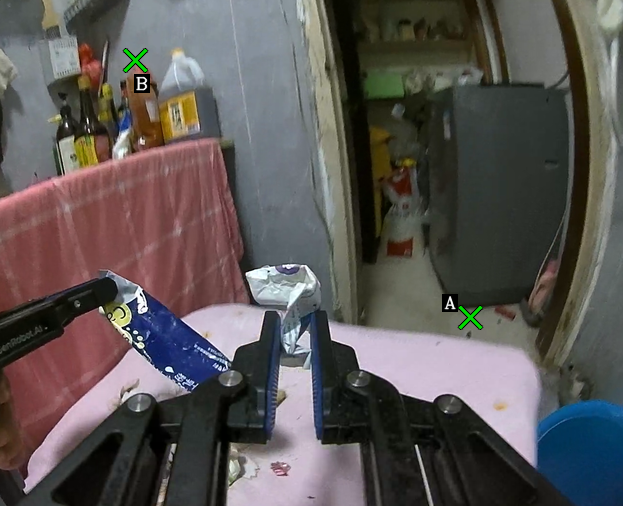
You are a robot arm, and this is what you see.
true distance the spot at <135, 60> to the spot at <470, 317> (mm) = 1461
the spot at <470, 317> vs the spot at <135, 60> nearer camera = spot at <135, 60>
